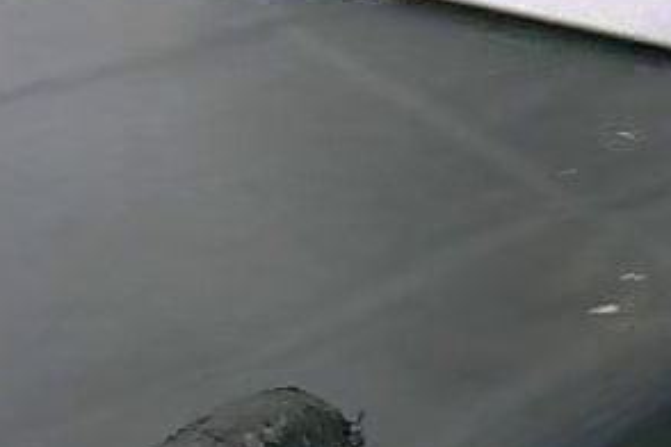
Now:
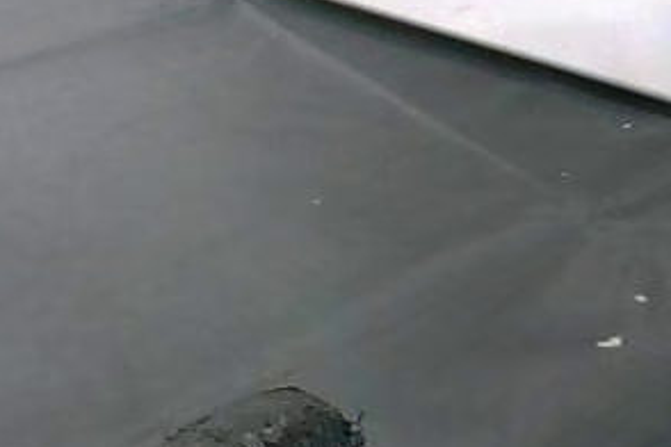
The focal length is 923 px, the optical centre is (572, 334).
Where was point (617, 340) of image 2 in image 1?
[609, 308]
